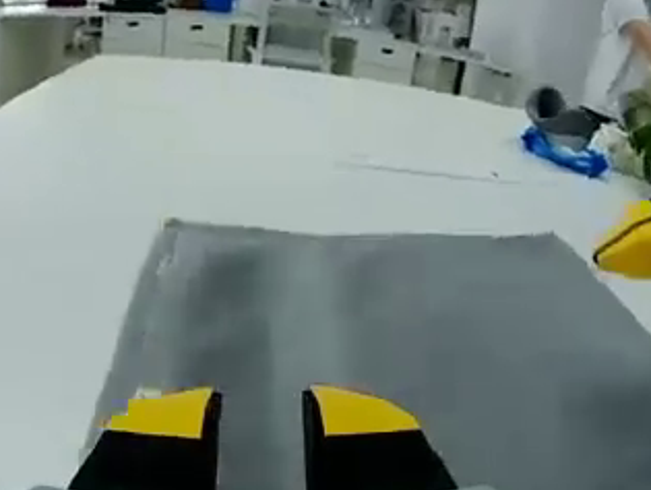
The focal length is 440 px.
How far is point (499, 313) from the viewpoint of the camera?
288 millimetres

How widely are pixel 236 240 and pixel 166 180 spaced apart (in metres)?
0.113

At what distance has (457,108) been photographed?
0.929 metres

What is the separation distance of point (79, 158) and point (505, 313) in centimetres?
40.1

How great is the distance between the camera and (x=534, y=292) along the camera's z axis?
31.8 cm

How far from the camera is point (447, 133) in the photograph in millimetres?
705

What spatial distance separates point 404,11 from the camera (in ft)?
10.773

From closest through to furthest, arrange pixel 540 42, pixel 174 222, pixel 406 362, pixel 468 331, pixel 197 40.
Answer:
1. pixel 406 362
2. pixel 468 331
3. pixel 174 222
4. pixel 197 40
5. pixel 540 42

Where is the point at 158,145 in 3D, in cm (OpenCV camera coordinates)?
(-18.0, -10.5, 43.8)

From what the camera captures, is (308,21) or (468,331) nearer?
(468,331)

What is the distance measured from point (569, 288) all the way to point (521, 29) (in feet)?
11.132

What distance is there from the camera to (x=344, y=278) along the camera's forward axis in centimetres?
29.7

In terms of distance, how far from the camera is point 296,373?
21.6 cm

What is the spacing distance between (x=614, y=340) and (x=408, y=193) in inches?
10.04

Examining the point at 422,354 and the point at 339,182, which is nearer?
the point at 422,354

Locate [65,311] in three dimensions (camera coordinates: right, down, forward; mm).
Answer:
(-143, 41, 212)

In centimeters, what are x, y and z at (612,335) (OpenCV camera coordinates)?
(22.1, 7.6, 27.9)

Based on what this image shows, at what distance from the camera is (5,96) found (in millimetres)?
2311

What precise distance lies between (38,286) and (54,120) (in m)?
0.337

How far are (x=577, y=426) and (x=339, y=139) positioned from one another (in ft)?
1.482

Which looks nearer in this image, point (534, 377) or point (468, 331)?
point (534, 377)

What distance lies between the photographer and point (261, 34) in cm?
245.5

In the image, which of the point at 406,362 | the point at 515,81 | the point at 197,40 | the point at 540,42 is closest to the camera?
the point at 406,362
